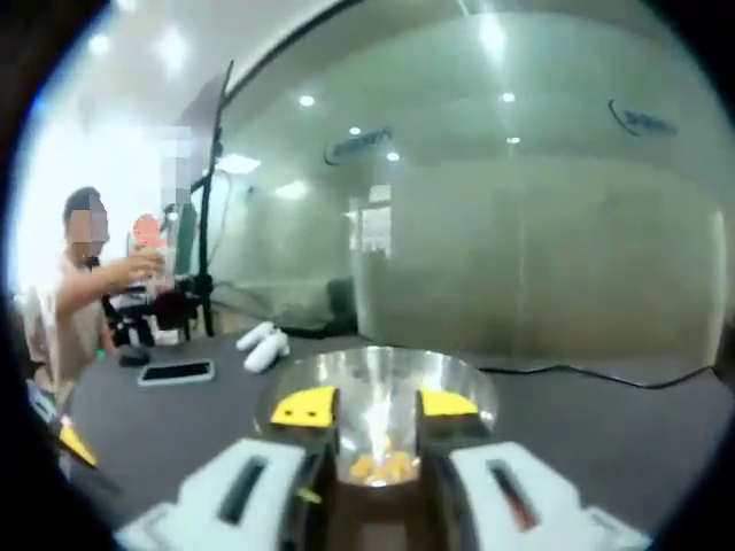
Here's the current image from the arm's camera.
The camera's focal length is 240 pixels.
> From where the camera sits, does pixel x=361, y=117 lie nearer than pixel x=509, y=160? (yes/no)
no
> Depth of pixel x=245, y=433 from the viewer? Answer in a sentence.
The depth of pixel x=245, y=433 is 21.5 cm.
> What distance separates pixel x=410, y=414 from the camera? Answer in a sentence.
From the lens, pixel x=410, y=414 is about 21.6 cm away.
